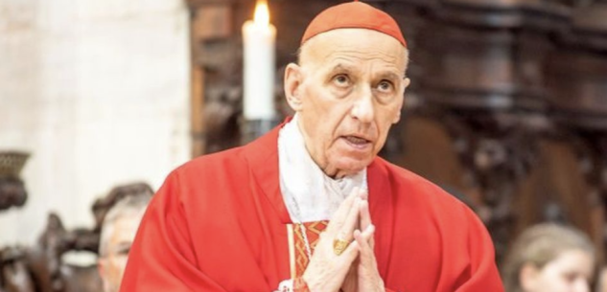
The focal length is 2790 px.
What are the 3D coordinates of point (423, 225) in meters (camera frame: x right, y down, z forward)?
(0.24, 0.16, 5.56)

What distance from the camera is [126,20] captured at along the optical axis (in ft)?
30.3

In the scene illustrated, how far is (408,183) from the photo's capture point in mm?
5682

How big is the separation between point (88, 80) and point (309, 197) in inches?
160

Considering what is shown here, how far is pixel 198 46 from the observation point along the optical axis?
29.3ft

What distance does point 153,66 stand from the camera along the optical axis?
9123 mm

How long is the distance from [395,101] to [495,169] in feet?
16.0

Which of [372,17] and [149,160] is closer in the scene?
[372,17]

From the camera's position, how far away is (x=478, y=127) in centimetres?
1022

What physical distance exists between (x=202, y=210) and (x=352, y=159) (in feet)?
1.07

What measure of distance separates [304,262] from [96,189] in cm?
410

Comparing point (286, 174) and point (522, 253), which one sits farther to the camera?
point (522, 253)

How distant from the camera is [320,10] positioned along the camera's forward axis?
29.3 ft

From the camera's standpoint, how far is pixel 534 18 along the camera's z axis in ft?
33.3

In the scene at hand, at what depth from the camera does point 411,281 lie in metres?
5.42

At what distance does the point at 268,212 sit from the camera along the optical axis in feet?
17.7

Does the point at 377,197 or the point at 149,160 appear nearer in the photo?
the point at 377,197

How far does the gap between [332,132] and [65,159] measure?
438 cm

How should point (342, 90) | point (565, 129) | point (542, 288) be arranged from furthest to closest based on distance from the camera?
1. point (565, 129)
2. point (542, 288)
3. point (342, 90)

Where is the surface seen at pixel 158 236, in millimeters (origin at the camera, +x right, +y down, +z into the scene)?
(-274, 173, 5286)

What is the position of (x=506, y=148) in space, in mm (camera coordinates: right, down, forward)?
(736, 10, 10098)

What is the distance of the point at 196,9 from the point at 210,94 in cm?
30

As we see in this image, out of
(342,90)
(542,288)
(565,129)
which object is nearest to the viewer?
(342,90)
